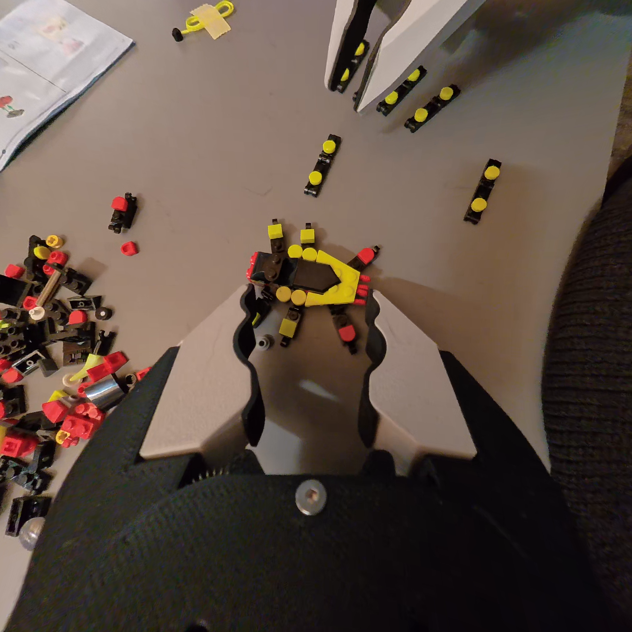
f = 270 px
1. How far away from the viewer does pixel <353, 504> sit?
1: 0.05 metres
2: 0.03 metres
1
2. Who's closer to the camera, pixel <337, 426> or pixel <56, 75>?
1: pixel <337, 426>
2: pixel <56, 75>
1
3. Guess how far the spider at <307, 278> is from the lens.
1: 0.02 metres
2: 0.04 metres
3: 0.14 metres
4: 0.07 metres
3
